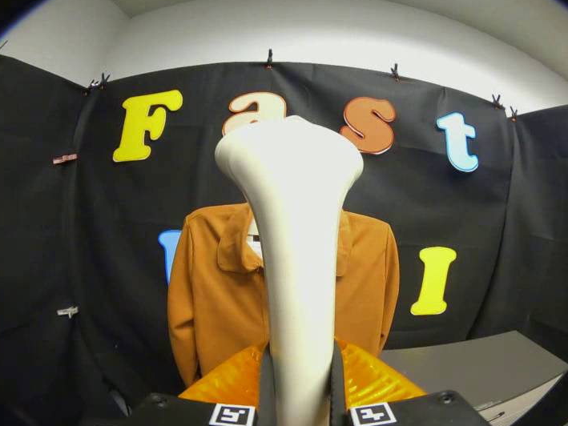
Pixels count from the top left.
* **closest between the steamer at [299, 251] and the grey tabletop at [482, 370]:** the steamer
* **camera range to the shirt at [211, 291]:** 16.9 in
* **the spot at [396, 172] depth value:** 33.4 in
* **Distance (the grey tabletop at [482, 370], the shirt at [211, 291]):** 25.5 in
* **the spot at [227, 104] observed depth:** 33.7 in
